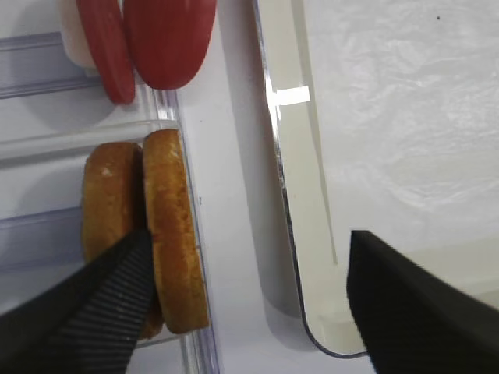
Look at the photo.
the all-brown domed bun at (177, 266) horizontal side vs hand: left
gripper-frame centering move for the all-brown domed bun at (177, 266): left: 2.9 cm and down: 2.0 cm
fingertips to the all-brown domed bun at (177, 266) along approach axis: 2.4 cm
